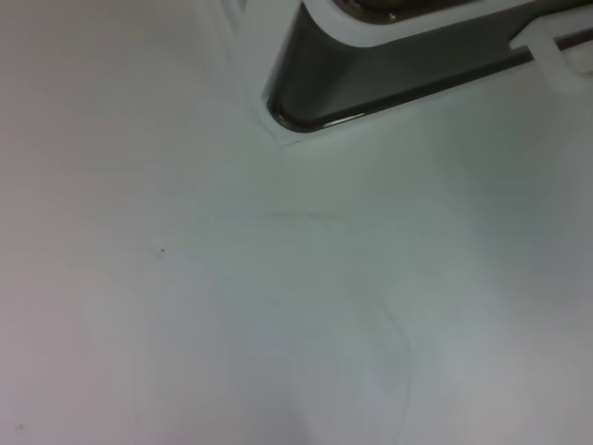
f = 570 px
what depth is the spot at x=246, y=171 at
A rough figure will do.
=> 26cm.
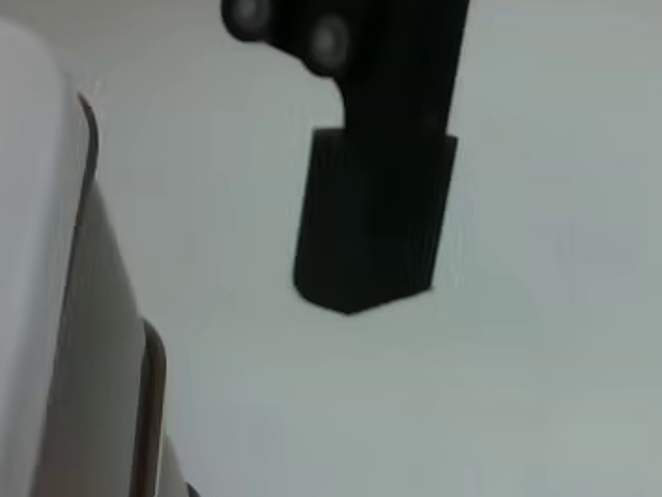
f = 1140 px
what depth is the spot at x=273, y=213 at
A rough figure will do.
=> 53cm.
